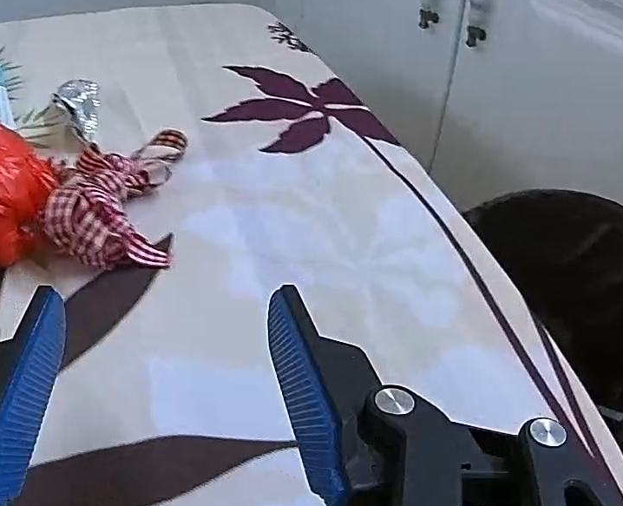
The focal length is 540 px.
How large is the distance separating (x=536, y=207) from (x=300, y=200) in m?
0.251

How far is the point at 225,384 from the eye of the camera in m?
0.171

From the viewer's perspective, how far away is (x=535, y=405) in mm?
178

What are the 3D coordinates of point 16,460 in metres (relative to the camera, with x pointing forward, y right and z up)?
(0.076, -0.046, -0.037)

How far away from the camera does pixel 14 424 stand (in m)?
0.077

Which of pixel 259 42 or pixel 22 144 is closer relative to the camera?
pixel 22 144

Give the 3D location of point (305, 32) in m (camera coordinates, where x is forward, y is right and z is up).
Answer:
(0.860, 0.002, 0.370)

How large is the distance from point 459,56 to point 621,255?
13.70 inches

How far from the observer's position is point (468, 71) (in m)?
0.639

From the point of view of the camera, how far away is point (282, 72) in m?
0.356

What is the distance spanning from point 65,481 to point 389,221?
0.171 meters

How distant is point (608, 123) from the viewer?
514 mm

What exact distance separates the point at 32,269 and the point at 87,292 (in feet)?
0.090

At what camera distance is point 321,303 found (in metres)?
0.204

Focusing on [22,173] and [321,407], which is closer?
[321,407]

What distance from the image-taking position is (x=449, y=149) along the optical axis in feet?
2.356

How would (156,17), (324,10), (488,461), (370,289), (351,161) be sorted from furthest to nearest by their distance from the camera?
(324,10), (156,17), (351,161), (370,289), (488,461)

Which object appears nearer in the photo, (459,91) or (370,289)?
(370,289)

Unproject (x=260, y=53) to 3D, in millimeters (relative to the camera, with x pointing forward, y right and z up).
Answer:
(383, -35, 149)

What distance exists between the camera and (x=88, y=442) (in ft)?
0.479

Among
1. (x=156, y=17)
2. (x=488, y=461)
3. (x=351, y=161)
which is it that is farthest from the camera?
(x=156, y=17)

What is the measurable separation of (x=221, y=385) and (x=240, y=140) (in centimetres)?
15.3

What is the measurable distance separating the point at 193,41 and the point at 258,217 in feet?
0.743
